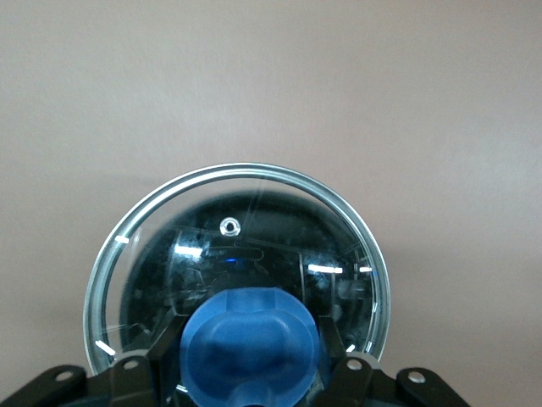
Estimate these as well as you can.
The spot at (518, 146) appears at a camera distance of 29.2 cm.
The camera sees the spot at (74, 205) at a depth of 27.0 cm.
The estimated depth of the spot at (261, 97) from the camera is 27.2 cm.
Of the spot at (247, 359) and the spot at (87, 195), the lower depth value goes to the spot at (247, 359).
